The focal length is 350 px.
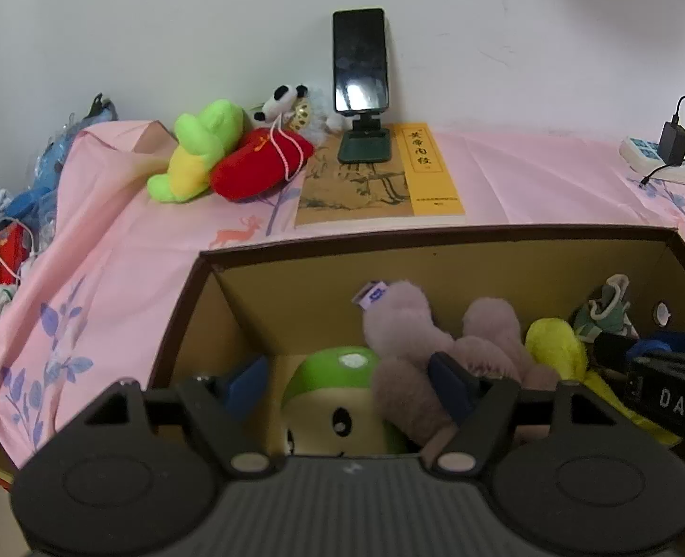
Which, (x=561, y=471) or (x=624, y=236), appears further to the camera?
(x=624, y=236)

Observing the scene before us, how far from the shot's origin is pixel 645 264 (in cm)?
18.2

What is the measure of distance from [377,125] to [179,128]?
0.282 metres

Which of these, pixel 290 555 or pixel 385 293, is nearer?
pixel 290 555

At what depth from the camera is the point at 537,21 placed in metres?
0.364

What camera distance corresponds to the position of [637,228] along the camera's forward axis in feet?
0.553

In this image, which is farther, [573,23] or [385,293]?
[573,23]

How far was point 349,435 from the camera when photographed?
139mm

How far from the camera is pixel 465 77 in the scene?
454 mm

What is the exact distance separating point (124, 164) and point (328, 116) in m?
0.312

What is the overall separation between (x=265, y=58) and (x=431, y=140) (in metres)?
0.282

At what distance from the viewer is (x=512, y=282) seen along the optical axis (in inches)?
7.93

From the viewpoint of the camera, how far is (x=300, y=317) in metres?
0.224

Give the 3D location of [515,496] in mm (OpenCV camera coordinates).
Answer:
(29, 38, 46)

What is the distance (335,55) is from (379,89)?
8.0 cm

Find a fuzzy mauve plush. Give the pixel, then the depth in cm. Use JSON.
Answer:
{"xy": [420, 338], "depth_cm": 15.8}

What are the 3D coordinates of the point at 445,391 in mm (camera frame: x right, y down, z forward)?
(36, 40, 116)

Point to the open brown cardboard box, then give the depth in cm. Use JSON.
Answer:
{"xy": [297, 291], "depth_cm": 20.7}

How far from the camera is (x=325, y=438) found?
142 millimetres
